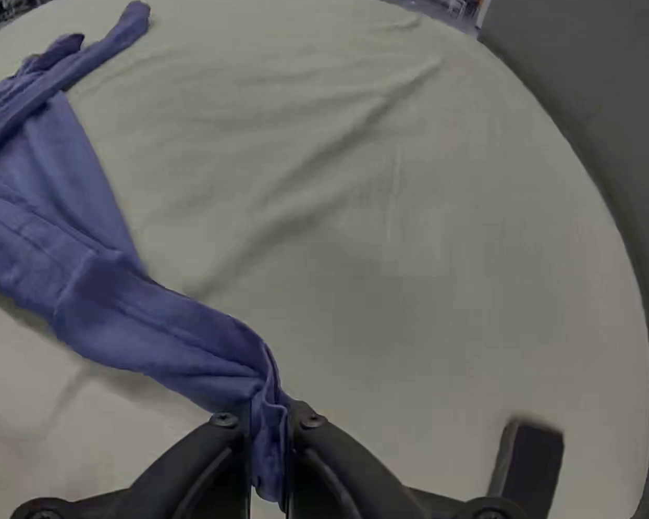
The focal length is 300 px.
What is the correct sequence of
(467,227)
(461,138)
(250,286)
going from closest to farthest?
1. (250,286)
2. (467,227)
3. (461,138)

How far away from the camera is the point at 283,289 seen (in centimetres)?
18.3

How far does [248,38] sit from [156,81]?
0.596 ft

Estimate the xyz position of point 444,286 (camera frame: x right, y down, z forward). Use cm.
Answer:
(9.1, 1.9, 21.4)

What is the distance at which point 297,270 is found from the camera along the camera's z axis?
190 mm

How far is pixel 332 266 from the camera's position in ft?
0.646

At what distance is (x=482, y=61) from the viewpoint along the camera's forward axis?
2.028 feet

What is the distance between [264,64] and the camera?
0.313 metres

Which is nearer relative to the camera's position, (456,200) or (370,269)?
(370,269)

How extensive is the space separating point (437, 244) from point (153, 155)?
24.0 centimetres

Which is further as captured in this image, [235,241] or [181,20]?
[181,20]

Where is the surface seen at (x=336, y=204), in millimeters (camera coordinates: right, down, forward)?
(9, -41, 218)

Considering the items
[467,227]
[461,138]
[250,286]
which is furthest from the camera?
[461,138]

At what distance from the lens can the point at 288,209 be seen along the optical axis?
0.204m

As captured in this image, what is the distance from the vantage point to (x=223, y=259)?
0.580 feet

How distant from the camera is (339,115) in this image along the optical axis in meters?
0.279

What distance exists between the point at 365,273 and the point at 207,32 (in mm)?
447

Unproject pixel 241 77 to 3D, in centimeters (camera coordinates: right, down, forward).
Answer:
(-8.4, -20.7, 28.6)

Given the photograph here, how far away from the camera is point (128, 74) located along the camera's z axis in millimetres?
261

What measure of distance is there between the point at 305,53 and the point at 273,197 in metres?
0.284

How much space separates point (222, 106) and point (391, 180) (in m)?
0.172

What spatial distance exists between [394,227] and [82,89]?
39.1 centimetres

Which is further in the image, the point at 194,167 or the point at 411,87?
the point at 411,87
